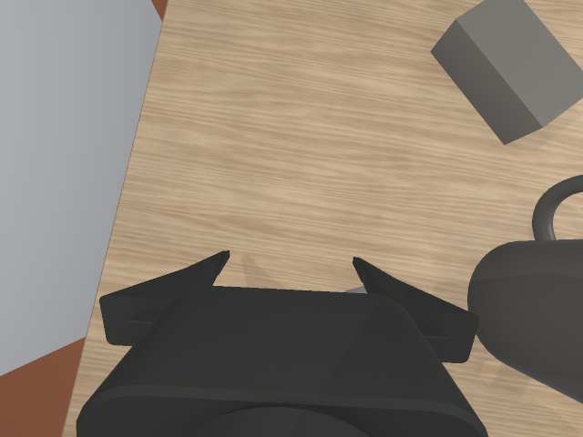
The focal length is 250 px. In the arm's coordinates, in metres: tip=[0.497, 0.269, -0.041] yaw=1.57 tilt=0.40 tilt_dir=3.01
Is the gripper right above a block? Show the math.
Block: pixel (509, 67)
Where the gripper would land: (289, 256)
Error right in the picture ≈ 0.139 m
Error up in the picture ≈ 0.131 m
Picture right, in the arm's axes = (cos(yaw), sin(yaw)) = (cos(1.57), sin(1.57)) = (0.001, 1.000)
Picture up, in the arm's axes = (-sin(yaw), cos(yaw)) = (-1.000, 0.001)
Move = error right × picture right + error up × picture up = 0.139 × (0.001, 1.000) + 0.131 × (-1.000, 0.001) = (-0.131, 0.139) m
Goal = tip + move = (0.497, 0.269) + (-0.131, 0.139) = (0.366, 0.408) m
Length of the move = √((-0.131)² + 0.139²) = 0.191 m
Lined up (within 0.02 m)? 0.191 ≥ 0.02, so no
